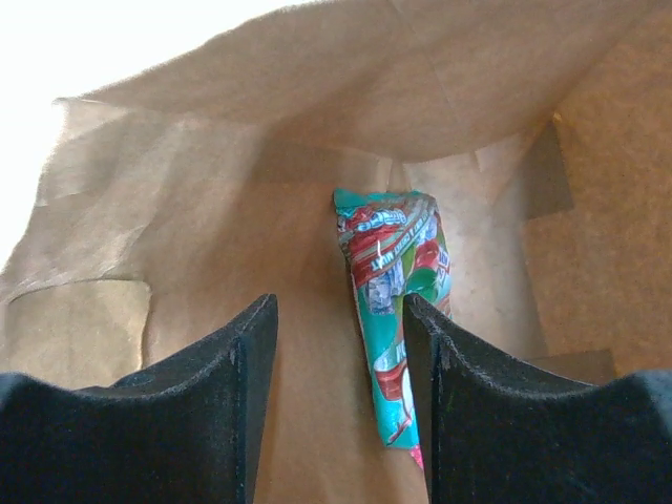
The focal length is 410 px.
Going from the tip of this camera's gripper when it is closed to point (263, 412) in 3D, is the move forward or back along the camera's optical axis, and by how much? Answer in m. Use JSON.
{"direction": "back", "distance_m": 0.029}

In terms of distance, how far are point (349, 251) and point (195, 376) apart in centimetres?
17.2

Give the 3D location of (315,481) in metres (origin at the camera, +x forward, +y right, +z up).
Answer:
(0.213, -0.014, -0.117)

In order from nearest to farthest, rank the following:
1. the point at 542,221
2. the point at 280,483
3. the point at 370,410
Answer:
1. the point at 280,483
2. the point at 370,410
3. the point at 542,221

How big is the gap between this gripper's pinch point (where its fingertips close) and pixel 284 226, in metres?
0.067

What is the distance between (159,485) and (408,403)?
196 mm

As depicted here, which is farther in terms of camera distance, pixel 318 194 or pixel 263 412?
pixel 318 194

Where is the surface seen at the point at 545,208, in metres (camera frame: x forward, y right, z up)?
(0.322, 0.159, 0.039)

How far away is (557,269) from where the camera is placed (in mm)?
323

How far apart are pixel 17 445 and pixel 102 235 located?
0.289ft

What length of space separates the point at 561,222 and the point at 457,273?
9.0 centimetres

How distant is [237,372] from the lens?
93 millimetres

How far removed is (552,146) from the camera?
31.0cm

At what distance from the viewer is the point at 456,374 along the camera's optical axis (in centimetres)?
8.1

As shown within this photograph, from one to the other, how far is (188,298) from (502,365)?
0.122 metres

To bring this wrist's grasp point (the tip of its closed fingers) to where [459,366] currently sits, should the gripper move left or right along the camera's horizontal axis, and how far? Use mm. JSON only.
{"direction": "right", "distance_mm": 24}

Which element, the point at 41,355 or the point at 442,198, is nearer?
the point at 41,355

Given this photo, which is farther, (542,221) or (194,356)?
(542,221)

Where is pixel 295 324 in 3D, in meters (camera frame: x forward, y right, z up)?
(0.221, -0.025, -0.036)

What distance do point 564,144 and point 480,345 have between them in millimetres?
264

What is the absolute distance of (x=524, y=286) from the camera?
33.4 cm

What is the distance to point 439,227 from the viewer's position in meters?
0.306

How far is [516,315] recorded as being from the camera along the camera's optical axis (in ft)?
1.106

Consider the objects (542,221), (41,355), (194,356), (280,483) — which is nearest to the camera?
(194,356)

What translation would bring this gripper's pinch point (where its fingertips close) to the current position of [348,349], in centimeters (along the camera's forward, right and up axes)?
(9.7, 0.4, -3.9)

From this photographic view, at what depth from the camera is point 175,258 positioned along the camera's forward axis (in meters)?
0.143

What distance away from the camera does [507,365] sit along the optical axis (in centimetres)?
8.2
